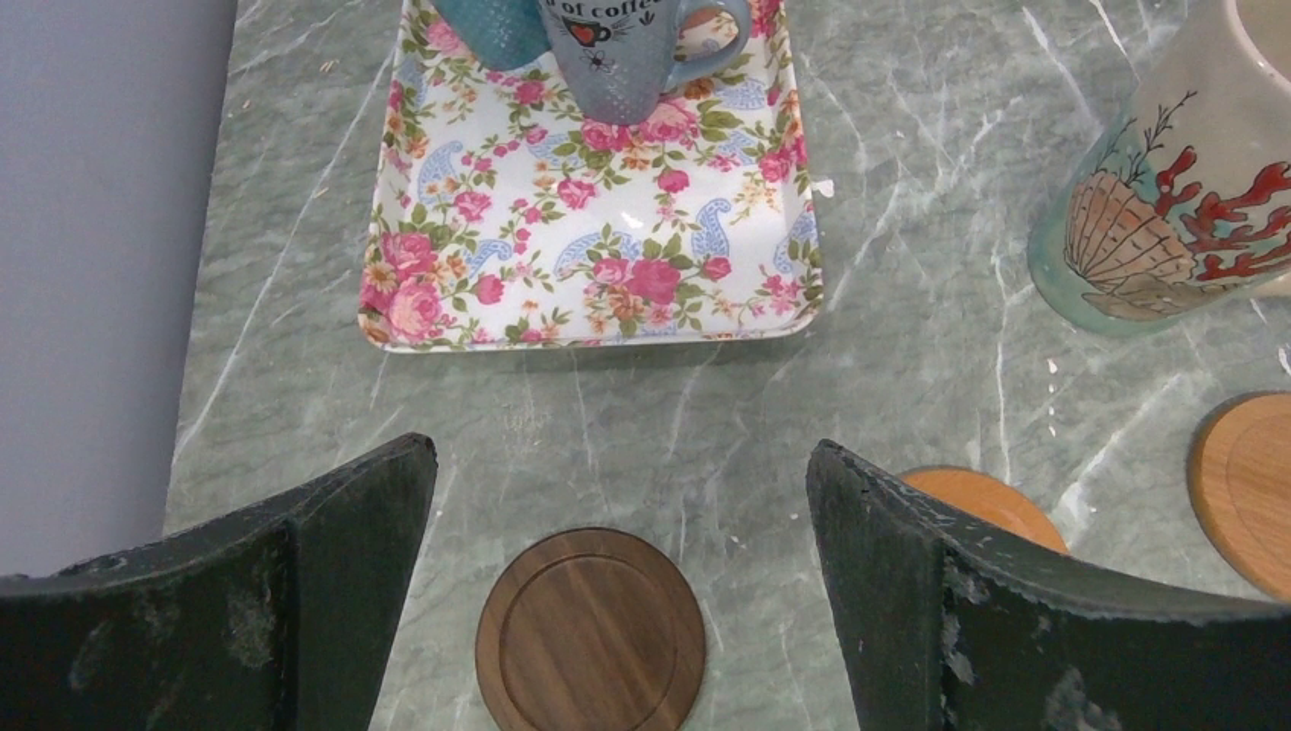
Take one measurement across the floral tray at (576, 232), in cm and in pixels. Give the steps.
Physical size ≈ 21.5 cm
Edge pixels: (378, 175), (807, 175)
Apparent size = 807 − 378 = 429 px
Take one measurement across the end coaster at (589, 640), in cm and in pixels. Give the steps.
Physical size ≈ 8.9 cm
Edge pixels: (478, 629), (704, 629)
Apparent size = 704 − 478 = 226 px
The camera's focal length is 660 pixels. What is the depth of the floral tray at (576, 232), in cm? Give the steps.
Distance = focal length × physical size ÷ apparent size = 660 × 21.5 ÷ 429 = 33.1 cm
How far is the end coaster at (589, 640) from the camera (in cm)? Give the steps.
Distance = focal length × physical size ÷ apparent size = 660 × 8.9 ÷ 226 = 26.0 cm
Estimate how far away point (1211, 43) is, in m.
0.19
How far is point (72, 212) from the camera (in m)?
0.29
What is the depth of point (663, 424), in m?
0.29
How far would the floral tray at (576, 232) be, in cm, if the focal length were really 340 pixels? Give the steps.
Distance = focal length × physical size ÷ apparent size = 340 × 21.5 ÷ 429 = 17.0 cm
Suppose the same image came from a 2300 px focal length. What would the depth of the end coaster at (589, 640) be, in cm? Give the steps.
Distance = focal length × physical size ÷ apparent size = 2300 × 8.9 ÷ 226 = 90.6 cm
